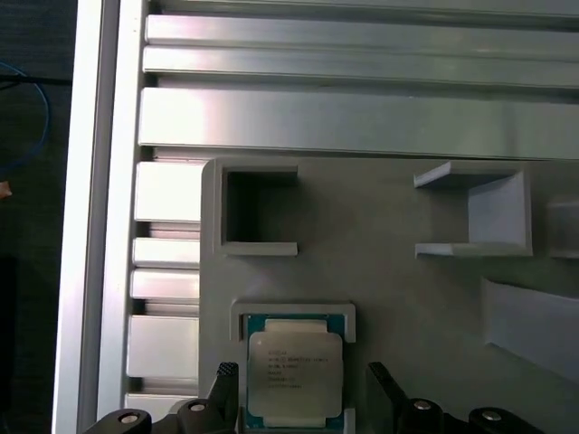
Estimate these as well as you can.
Which one is more in the foreground, the spot at pixel (483, 93) or the spot at pixel (508, 197)? Answer: The closer one is the spot at pixel (508, 197).
Is the spot at pixel (424, 137) at less than 10 cm from the camera? Answer: No
How far away does the spot at pixel (235, 372) sit from the point where this was shot? [cm] Answer: The camera is 13.3 cm from the spot at pixel (235, 372).
Need the closer of the spot at pixel (498, 248) and the spot at pixel (440, 295) to the camera. Answer: Going with the spot at pixel (498, 248).
Need depth of the spot at pixel (517, 194) from the camera. [cm] Answer: 14.3 cm or so.
